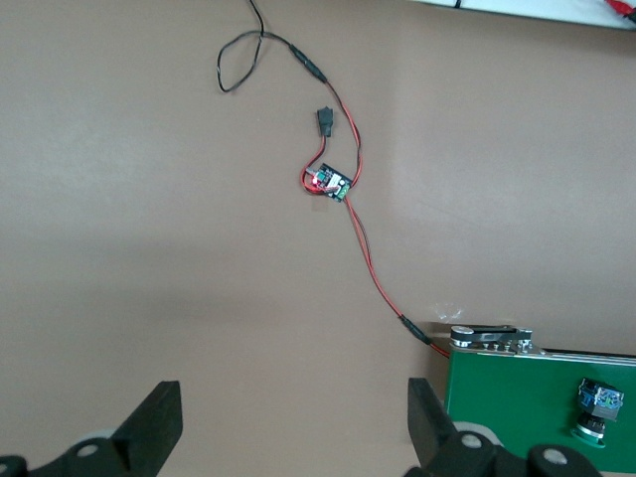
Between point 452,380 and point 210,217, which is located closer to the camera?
point 452,380

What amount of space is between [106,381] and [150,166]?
0.316 meters

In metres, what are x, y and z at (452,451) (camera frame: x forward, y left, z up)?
(0.101, -0.035, -0.055)

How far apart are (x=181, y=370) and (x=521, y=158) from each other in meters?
0.578

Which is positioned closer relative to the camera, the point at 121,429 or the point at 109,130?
the point at 121,429

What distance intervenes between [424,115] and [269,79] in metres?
0.222

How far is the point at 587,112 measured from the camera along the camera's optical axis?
0.547 m

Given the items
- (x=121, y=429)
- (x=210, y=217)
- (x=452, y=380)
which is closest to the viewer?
(x=121, y=429)

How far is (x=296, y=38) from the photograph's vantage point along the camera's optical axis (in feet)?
1.719

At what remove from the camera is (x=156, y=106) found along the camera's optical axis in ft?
1.723

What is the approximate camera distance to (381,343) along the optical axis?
0.564 m

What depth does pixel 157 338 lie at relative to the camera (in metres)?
0.551

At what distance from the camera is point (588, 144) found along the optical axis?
21.70 inches

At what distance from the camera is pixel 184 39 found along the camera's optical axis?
51.9 centimetres

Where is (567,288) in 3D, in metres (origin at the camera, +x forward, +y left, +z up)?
(0.568, -0.367, -0.068)

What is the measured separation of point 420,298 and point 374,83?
0.311 metres

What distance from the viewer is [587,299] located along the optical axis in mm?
570

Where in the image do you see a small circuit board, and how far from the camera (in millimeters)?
(328, 182), 532 millimeters

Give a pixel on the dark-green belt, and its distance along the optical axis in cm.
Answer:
(517, 397), 50.5 cm
